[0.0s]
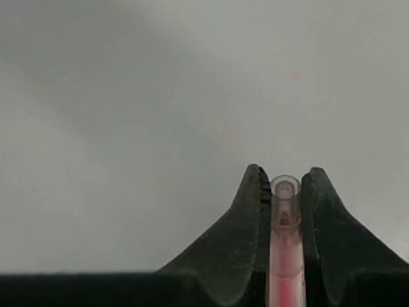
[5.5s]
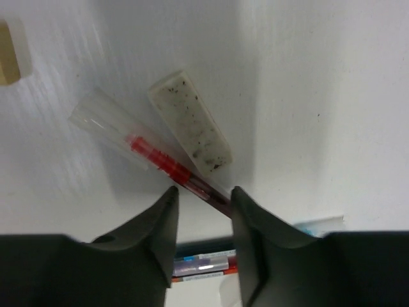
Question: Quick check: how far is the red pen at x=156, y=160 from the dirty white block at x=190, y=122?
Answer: Estimated: 28 mm.

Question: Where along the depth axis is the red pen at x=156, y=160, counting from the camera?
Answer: I'd estimate 132 mm.

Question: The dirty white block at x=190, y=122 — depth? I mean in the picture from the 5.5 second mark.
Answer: Somewhere near 121 mm.

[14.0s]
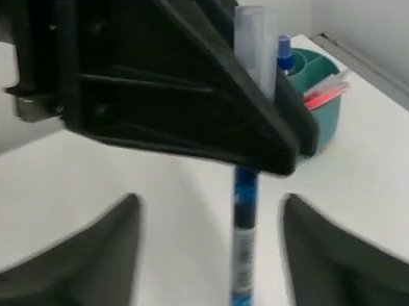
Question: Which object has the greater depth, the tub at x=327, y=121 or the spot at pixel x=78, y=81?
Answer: The farther one is the tub at x=327, y=121.

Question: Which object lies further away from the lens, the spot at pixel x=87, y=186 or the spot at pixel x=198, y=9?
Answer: The spot at pixel x=87, y=186 is further.

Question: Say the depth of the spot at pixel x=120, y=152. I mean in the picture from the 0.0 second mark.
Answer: Its depth is about 364 mm.

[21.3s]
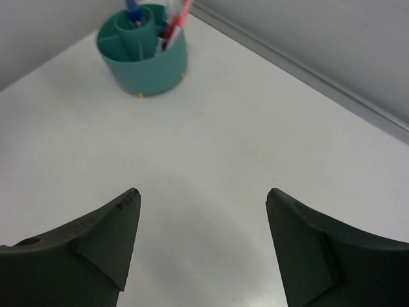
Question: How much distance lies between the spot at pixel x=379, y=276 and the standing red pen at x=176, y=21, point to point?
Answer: Somewhere around 433 mm.

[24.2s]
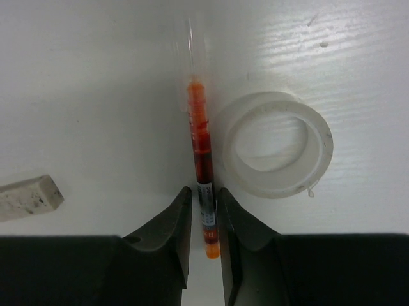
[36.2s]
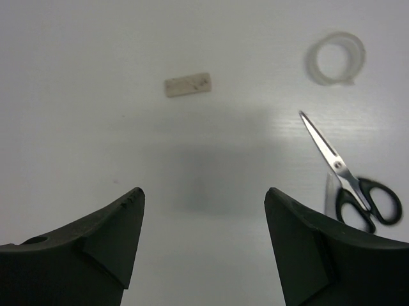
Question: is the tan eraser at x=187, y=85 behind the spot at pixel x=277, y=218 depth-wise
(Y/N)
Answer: Y

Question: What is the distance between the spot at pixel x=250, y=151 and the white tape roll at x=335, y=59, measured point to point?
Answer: My estimate is 134 mm.

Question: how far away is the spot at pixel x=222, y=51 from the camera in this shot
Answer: Its depth is about 287 mm.

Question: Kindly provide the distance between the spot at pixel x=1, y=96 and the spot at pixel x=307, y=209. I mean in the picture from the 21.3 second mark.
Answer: Roughly 639 mm in a straight line.

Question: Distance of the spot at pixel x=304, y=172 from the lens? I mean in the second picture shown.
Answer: Somewhere near 158 mm.

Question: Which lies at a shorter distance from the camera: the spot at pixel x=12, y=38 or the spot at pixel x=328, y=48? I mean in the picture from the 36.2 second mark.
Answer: The spot at pixel x=328, y=48 is in front.

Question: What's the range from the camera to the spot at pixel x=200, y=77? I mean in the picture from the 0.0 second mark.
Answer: Depth: 362 mm.

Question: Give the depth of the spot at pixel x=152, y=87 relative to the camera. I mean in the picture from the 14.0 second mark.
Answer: 142 mm.

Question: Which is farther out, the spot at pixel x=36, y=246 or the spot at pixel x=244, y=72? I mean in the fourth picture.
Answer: The spot at pixel x=244, y=72 is farther.

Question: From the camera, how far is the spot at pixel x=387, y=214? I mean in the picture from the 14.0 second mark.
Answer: Approximately 465 mm.

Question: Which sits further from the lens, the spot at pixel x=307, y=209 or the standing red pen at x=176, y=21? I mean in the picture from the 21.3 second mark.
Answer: The standing red pen at x=176, y=21 is the more distant one.

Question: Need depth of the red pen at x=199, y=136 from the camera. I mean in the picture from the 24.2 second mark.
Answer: It's about 126 mm away.

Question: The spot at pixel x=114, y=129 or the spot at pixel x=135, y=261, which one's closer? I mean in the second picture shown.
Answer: That would be the spot at pixel x=135, y=261.

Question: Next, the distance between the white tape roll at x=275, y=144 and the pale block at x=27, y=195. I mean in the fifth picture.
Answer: ~149 mm

